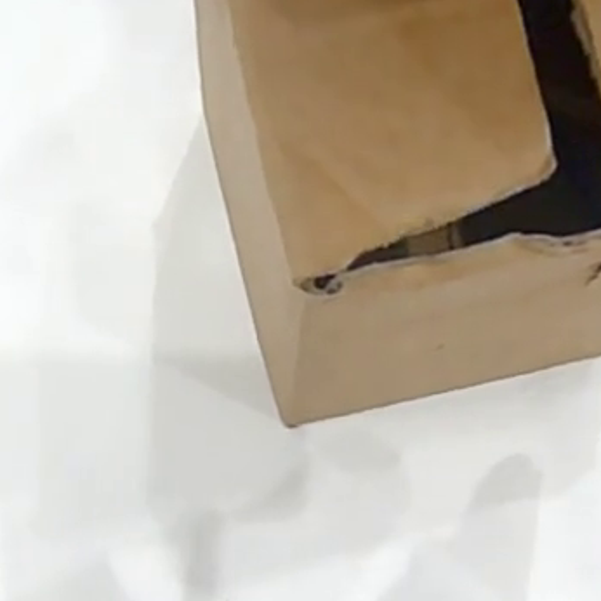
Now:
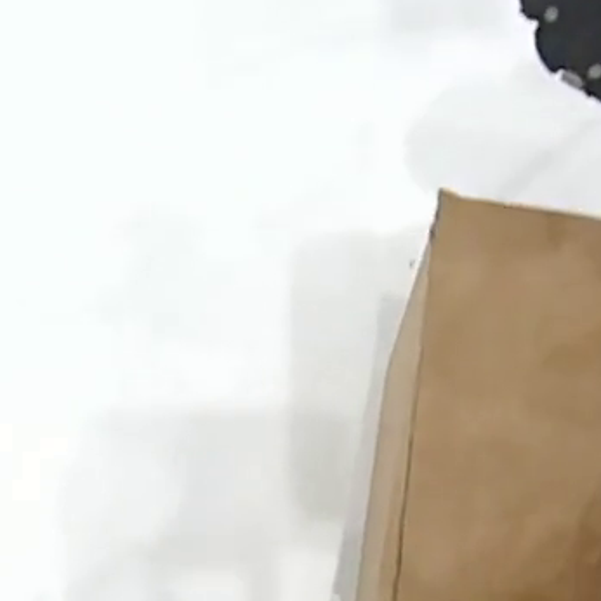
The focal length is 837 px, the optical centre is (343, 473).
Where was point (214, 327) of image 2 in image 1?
[91, 73]
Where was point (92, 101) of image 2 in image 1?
out of view
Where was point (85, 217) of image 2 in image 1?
out of view
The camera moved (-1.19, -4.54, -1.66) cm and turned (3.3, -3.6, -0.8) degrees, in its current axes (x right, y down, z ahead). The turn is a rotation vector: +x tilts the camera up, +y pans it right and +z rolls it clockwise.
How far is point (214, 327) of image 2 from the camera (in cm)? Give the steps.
Same point in image 1: (91, 73)
Lens distortion: too large to triangulate
Depth by eye ≈ 21.9 cm
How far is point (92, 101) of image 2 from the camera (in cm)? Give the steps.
Same point in image 1: out of view, so can't triangulate
Depth by eye ≈ 23.1 cm
